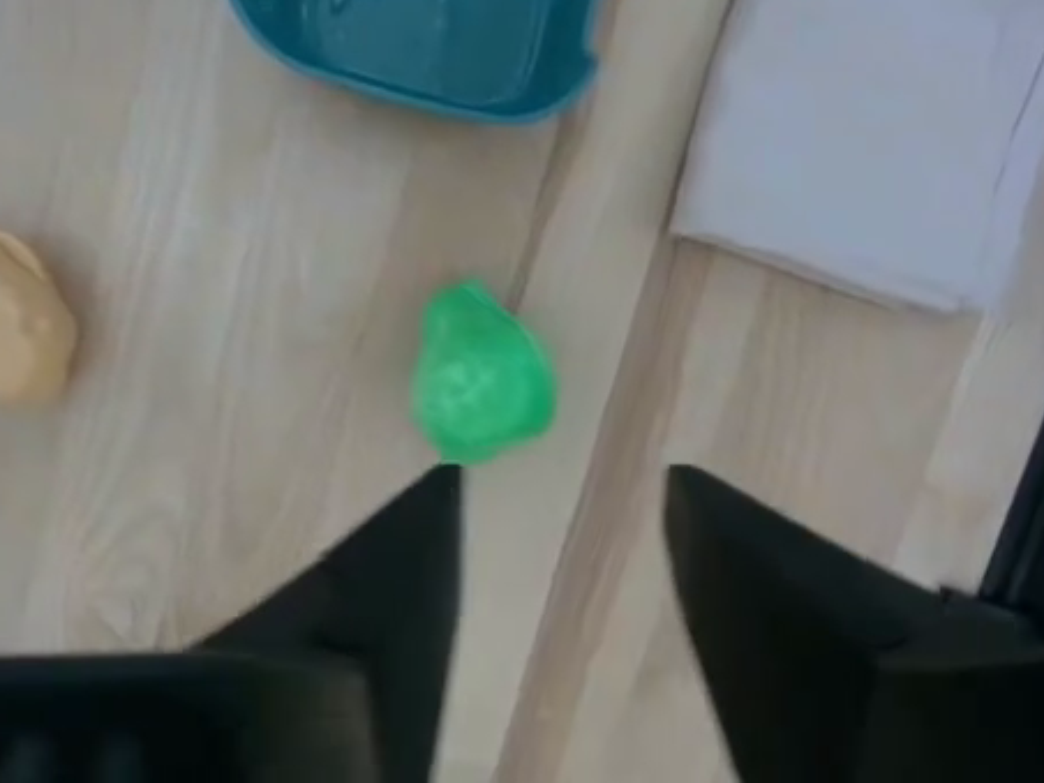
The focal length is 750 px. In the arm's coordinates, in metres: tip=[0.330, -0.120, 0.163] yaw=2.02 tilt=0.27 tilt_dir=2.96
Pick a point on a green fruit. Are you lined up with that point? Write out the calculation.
Green fruit: pixel (486, 373)
Going straight down, the gripper lands at: (469, 385)
Error right in the picture: about 0.006 m
Error up in the picture: about 0.004 m
Picture right, in the arm's axes = (cos(yaw), sin(yaw)) = (cos(2.02), sin(2.02)) = (-0.434, 0.901)
Picture up, in the arm's axes = (-sin(yaw), cos(yaw)) = (-0.901, -0.434)
Move = error right * picture right + error up * picture up = 0.006 * (-0.434, 0.901) + 0.004 * (-0.901, -0.434) = (-0.006, 0.004) m
Goal = tip + move = (0.330, -0.120) + (-0.006, 0.004) = (0.324, -0.116) m
Length of the move = sqrt((-0.006)^2 + 0.004^2) = 0.007 m
Lined up (within 0.02 m)? 0.007 < 0.02, so yes
